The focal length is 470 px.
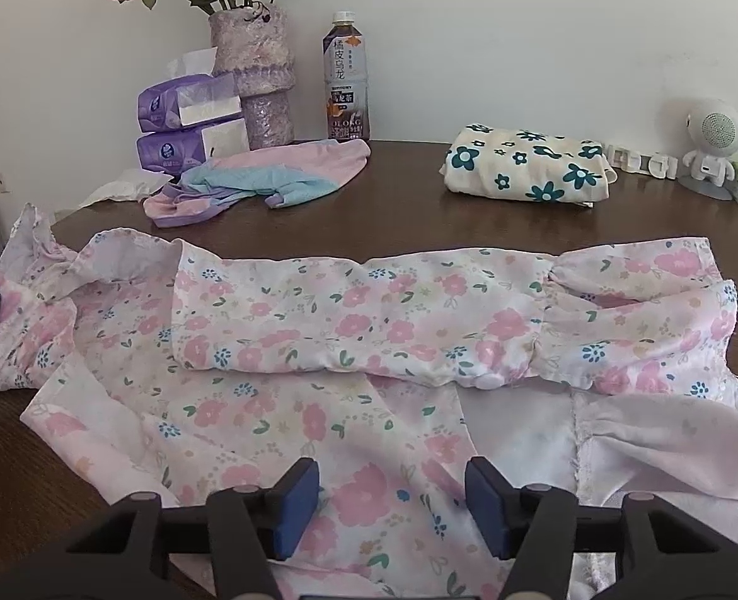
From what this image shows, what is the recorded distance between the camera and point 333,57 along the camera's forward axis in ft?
2.05

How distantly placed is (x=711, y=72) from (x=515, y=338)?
1.950 feet

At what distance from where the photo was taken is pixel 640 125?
55.8 cm

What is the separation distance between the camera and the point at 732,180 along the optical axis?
0.48 meters

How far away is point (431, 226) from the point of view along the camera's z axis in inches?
15.37

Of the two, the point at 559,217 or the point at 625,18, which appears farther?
the point at 625,18

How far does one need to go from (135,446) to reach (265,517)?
10.7 centimetres

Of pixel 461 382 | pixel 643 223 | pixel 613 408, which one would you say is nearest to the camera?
pixel 613 408

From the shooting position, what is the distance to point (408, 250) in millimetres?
354

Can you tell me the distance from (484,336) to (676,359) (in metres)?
0.09

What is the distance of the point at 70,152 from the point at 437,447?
4.309ft

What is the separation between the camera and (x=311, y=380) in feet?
0.72

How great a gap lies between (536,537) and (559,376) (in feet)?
0.43

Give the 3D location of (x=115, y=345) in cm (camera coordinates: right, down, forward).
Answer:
(-16.1, 2.5, 26.6)

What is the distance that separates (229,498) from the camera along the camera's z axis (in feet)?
0.28

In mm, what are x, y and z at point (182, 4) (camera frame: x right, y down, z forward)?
(-364, -584, 733)

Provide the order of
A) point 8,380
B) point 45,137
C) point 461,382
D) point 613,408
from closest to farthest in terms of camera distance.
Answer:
1. point 613,408
2. point 461,382
3. point 8,380
4. point 45,137

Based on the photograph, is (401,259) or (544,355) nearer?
(544,355)

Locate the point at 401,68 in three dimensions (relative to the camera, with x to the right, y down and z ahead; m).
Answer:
(0.046, -0.357, 0.661)

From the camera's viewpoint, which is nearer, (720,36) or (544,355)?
(544,355)

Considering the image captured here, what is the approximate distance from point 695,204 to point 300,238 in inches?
17.84

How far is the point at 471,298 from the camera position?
23.9 cm

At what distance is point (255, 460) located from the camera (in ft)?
0.57
